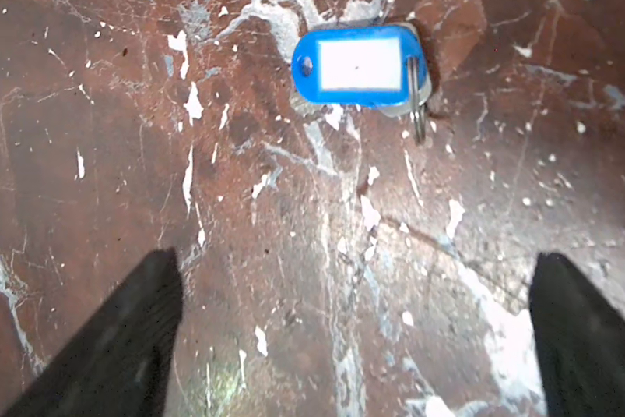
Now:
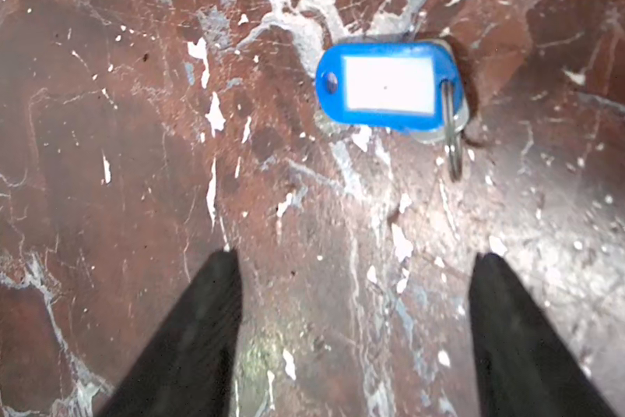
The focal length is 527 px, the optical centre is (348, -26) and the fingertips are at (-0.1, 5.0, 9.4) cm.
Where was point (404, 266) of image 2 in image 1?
[372, 235]
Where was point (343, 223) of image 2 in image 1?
[315, 199]
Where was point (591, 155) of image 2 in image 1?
[537, 119]
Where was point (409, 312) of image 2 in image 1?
[376, 278]
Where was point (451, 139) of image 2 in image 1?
[416, 112]
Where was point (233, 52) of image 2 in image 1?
[213, 43]
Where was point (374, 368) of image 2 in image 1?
[343, 335]
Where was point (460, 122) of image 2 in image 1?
[424, 96]
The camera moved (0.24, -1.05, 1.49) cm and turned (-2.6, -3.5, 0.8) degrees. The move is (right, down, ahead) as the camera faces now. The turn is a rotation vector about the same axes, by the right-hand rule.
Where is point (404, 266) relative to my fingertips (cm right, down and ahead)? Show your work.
In image 1: (372, 235)
Lens distortion: small
Corrected for the turn = (372, 235) rotated by (2.6, 3.5, -0.8) degrees = (407, 206)
Disparity in y = 206 − 266 = -60 px
Pixels from centre = 206 − (-26) = 232 px
Depth = (focal length × move down − pixels from centre × move ahead) ÷ disparity = (527 × (-1.05) − 232 × 1.49) ÷ (-60) = (-553.35 − 345.68) ÷ (-60) = -899.03 ÷ (-60) = 15.0 cm
Right of the camera ≈ 1.6 cm
Down from the camera ≈ 7.8 cm
Offset = (right, down, depth) − fingertips = (1.6, 7.8, 15.0) − (-0.1, 5.0, 9.4) = (1.7, 2.8, 5.6) cm
Between the fingers? no
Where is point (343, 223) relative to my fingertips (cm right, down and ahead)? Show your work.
In image 1: (315, 199)
Lens distortion: small
Corrected for the turn = (315, 199) rotated by (2.6, 3.5, -0.8) degrees = (350, 171)
Disparity in y = 171 − 223 = -52 px
Pixels from centre = 171 − (-26) = 197 px
Depth = (focal length × move down − pixels from centre × move ahead) ÷ disparity = (527 × (-1.05) − 197 × 1.49) ÷ (-52) = (-553.35 − 293.53) ÷ (-52) = -846.88 ÷ (-52) = 16.3 cm
Right of the camera ≈ -0.1 cm
Down from the camera ≈ 7.2 cm
Offset = (right, down, depth) − fingertips = (-0.1, 7.2, 16.3) − (-0.1, 5.0, 9.4) = (0.0, 2.2, 6.9) cm
Between the fingers? no
